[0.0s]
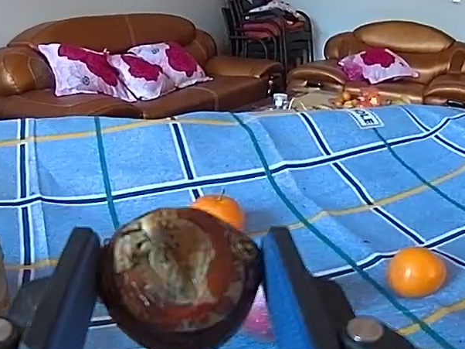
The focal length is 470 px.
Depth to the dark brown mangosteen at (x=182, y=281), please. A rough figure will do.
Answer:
Roughly 105 millimeters.
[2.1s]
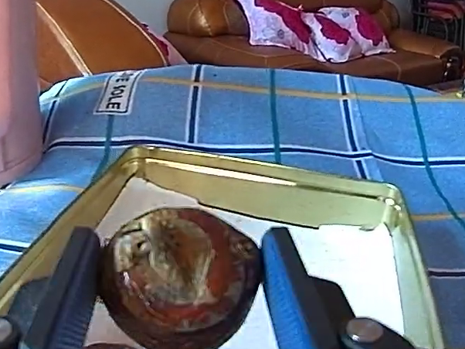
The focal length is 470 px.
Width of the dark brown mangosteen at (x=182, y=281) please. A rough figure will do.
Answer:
Roughly 38 millimeters.
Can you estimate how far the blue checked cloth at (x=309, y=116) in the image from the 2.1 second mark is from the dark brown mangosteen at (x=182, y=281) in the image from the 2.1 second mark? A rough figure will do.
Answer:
Roughly 379 millimeters.
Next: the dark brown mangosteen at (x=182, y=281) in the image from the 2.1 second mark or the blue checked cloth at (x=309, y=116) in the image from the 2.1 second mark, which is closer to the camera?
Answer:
The dark brown mangosteen.
